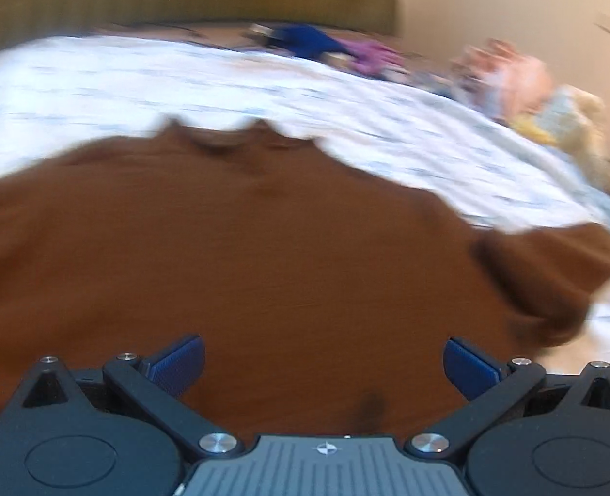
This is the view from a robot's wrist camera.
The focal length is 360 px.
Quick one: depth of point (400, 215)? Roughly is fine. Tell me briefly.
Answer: Point (400, 215) sits about 12 inches away.
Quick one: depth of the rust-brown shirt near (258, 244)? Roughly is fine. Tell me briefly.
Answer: The rust-brown shirt near (258, 244) sits about 9 inches away.
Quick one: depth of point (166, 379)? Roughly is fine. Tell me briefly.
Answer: Point (166, 379) sits about 4 inches away.
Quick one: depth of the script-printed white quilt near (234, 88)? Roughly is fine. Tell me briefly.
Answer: The script-printed white quilt near (234, 88) sits about 16 inches away.
